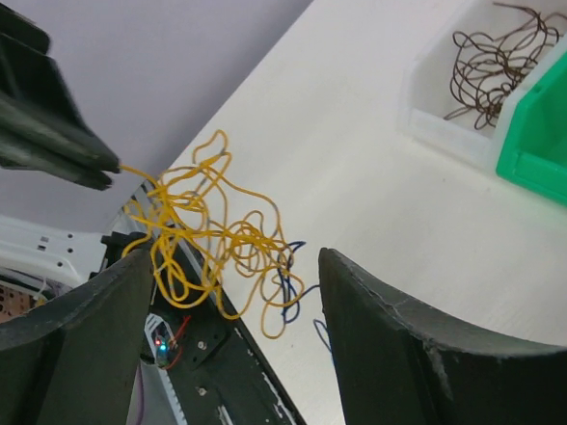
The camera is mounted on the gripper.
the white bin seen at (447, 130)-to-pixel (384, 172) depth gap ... 7 cm.
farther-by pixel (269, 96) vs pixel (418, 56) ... 25 cm.
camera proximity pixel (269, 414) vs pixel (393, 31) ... Pixel (269, 414).
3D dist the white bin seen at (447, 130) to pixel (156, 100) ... 51 cm.
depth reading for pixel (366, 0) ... 65 cm.
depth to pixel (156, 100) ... 73 cm.
